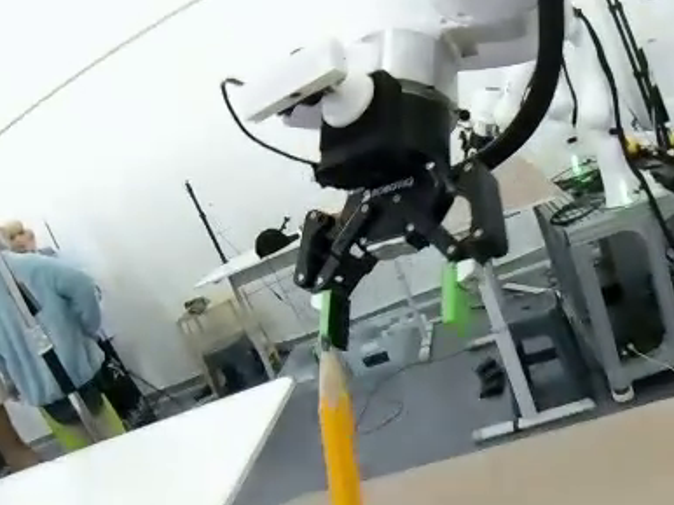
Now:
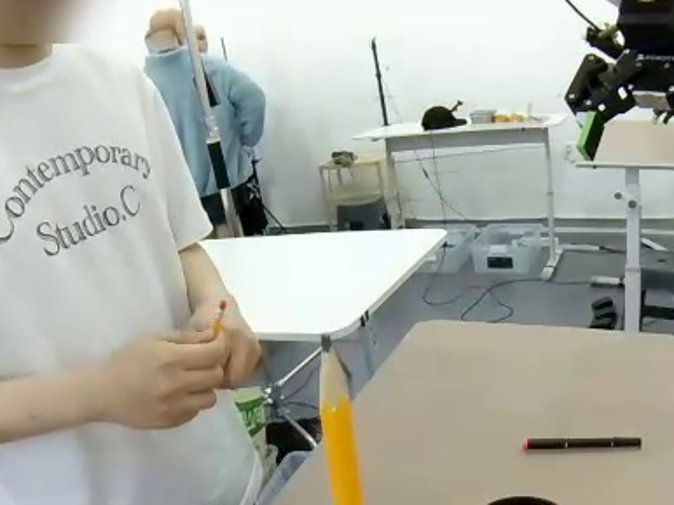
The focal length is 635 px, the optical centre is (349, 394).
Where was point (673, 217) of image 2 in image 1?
[525, 253]
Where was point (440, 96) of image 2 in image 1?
[267, 218]
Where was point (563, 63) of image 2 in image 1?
hidden
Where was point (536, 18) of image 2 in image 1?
hidden
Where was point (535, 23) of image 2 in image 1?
hidden
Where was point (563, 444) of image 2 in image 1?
out of view
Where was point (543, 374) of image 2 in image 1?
out of view
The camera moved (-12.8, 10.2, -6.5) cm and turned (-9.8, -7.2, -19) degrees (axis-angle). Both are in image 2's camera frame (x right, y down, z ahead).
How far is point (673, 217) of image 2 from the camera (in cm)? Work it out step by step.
Same point in image 1: (525, 253)
Lens distortion: too large to triangulate
Depth ≈ 385.4 cm
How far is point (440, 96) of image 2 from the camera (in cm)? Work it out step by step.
Same point in image 1: (267, 218)
Lens distortion: too large to triangulate
Depth ≈ 398.5 cm
